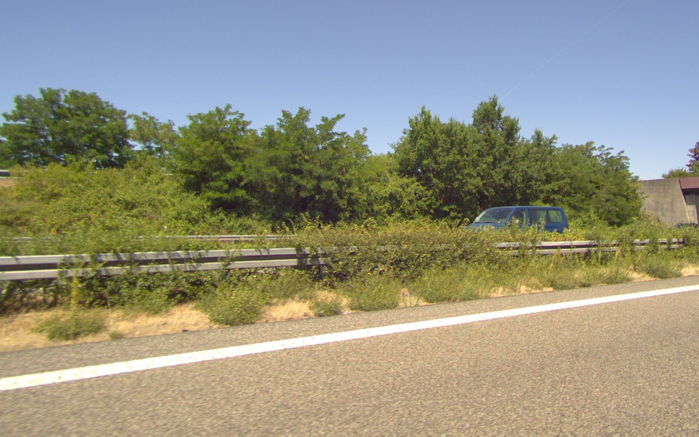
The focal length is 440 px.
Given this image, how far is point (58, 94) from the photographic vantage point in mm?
39300

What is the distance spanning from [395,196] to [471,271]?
101 ft

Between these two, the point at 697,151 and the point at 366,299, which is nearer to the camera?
the point at 366,299

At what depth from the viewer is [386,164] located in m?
41.5

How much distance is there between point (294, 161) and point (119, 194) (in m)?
12.0

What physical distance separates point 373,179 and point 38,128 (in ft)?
102

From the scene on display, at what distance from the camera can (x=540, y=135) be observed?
49.2 m

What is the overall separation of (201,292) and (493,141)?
1594 inches

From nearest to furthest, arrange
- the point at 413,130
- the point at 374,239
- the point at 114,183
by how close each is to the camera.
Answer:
the point at 374,239
the point at 114,183
the point at 413,130

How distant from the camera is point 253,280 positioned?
23.6 feet

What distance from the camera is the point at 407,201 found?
39.5 m

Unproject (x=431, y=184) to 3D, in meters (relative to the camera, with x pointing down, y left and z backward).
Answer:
(-3.00, -7.51, -39.90)

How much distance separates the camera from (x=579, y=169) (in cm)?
4774

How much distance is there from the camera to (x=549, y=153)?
48.6 m

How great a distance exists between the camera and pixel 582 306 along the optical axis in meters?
6.96

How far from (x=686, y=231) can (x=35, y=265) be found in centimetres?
1768

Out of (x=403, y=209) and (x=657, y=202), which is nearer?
(x=403, y=209)

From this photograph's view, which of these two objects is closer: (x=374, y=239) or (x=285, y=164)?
(x=374, y=239)

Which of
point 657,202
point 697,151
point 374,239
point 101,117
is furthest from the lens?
point 697,151

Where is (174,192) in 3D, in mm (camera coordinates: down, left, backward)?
(-1853, 12815, -32227)

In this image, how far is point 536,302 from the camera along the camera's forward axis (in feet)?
23.7

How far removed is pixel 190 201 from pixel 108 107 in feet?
62.7

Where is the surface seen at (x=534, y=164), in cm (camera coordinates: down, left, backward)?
(-517, -1855, -4366)
